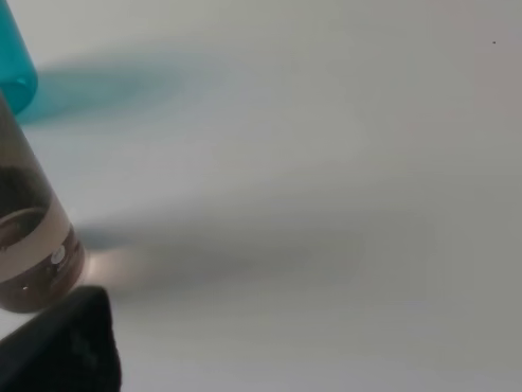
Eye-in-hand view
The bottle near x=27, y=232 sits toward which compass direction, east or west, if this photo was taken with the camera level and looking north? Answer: west
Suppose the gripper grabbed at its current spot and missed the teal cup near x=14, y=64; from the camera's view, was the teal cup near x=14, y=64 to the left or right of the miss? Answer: left
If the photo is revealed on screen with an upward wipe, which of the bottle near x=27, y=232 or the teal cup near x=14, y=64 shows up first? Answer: the bottle
